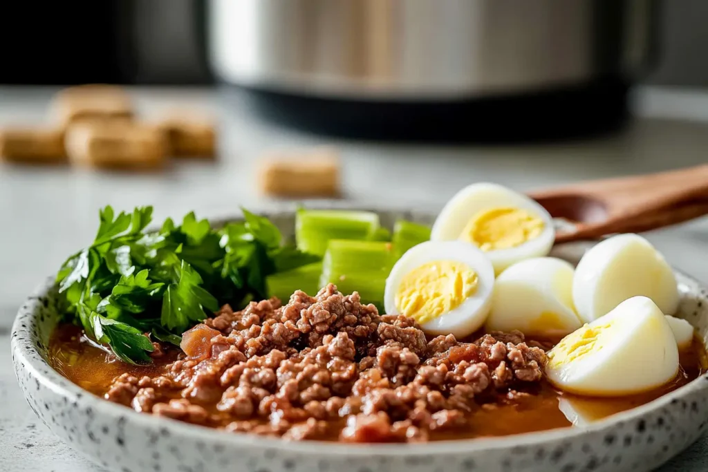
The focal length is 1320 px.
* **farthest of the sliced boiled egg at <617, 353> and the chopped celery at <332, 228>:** the chopped celery
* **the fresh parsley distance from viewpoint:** 20.2 inches
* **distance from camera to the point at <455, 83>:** 33.4 inches
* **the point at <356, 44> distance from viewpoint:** 33.2 inches
